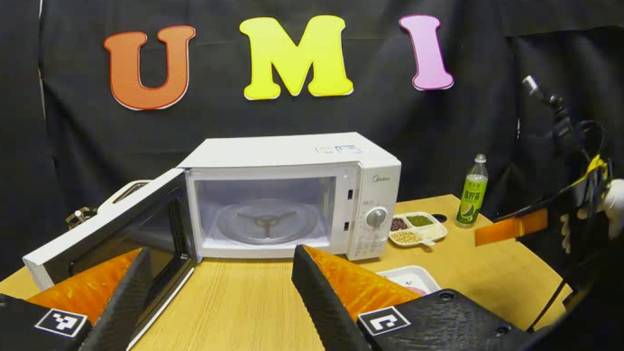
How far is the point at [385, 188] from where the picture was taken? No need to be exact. 51 cm
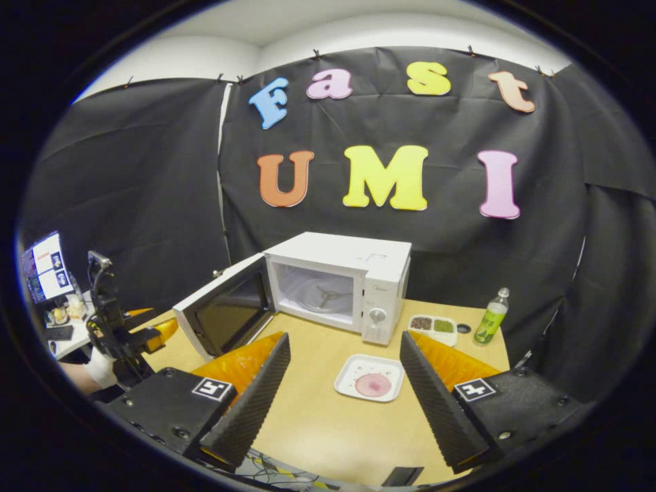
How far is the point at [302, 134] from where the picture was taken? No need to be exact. 90 cm
